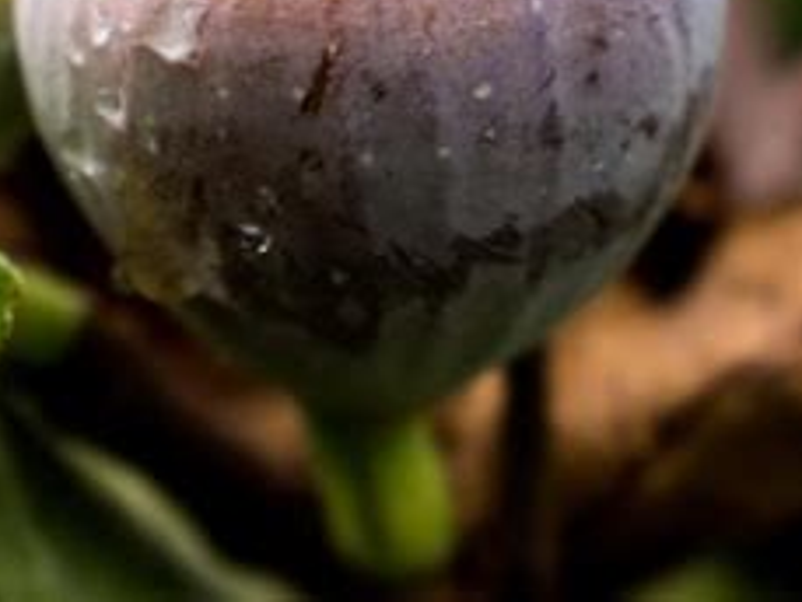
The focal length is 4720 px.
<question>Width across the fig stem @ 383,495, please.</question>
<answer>1.0 centimeters</answer>
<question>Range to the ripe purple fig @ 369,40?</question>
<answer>29.5 centimeters</answer>
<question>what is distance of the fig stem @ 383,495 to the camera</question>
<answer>34.0 centimeters</answer>
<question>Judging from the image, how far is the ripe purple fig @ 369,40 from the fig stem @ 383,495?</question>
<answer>5.6 centimeters</answer>
